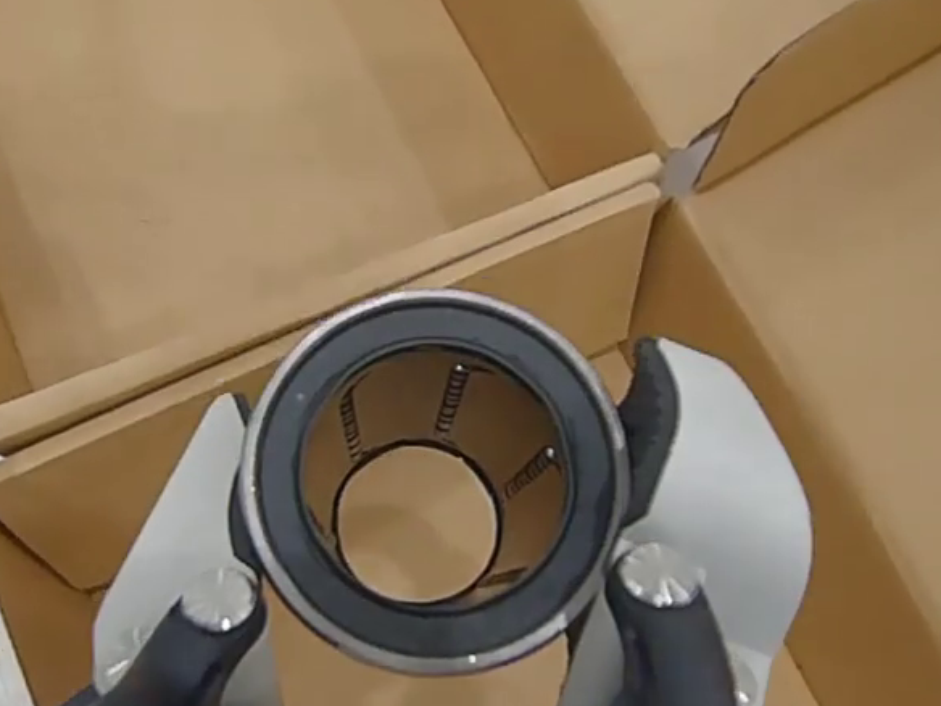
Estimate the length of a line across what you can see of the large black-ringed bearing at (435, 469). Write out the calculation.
Real size ≈ 5.0 cm
Opposite edges: (371, 663), (492, 299)
Size in the image = √((492 - 371)² + (663 - 299)²) = 384 px
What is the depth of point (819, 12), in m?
0.219
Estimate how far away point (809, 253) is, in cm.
20.2
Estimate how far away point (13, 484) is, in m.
0.189
